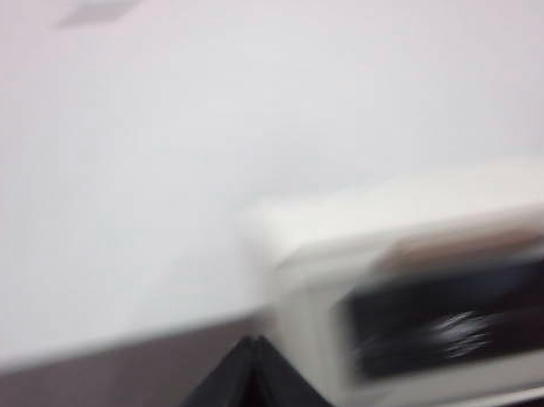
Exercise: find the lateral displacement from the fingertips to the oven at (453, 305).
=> I'd say 0.166 m right.
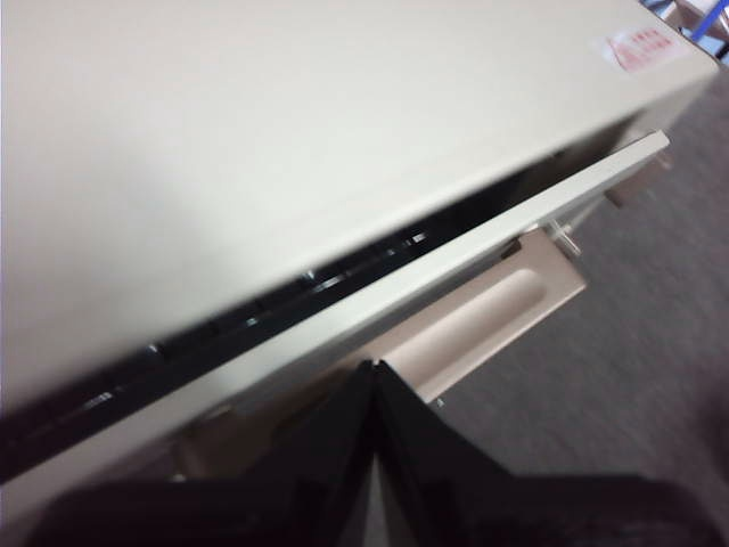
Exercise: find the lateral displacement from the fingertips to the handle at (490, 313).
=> I'd say 0.035 m right.
